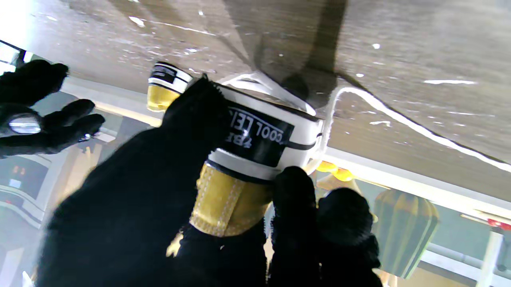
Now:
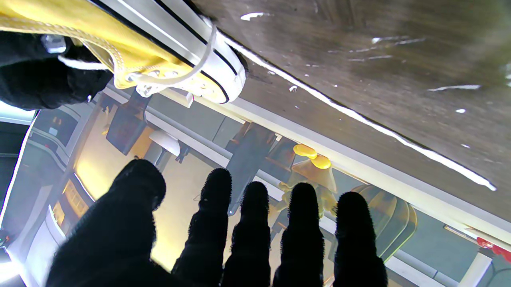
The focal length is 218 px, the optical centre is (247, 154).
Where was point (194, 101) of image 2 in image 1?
hidden
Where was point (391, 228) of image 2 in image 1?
[419, 224]
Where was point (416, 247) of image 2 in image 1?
[443, 238]
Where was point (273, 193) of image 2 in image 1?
hidden
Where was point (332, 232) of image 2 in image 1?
hidden
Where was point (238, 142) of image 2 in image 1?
hidden
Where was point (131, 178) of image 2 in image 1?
on the gripper
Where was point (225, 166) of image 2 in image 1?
hidden
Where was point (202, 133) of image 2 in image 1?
hidden
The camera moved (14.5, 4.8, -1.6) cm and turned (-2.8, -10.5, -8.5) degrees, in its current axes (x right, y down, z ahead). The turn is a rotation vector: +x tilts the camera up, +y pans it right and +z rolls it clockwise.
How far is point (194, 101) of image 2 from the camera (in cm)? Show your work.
In image 1: hidden, so can't triangulate
Depth by eye ≈ 64.4 cm
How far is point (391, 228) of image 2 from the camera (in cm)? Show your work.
In image 1: (419, 224)
Lens distortion: small
With the camera's turn undone = (419, 224) rotated by (2.8, 10.5, 8.5) degrees = (476, 256)
Shift in x = 476 - 391 = 85 px
Pixels from centre = 476 - 247 = 229 px
Depth = (focal length × move right - pixels from centre × move ahead) / shift = (218 × 14.5 - 229 × (-1.6)) / 85 = (3161 - (-366.4)) / 85 = 3527.4 / 85 = 41.5 cm
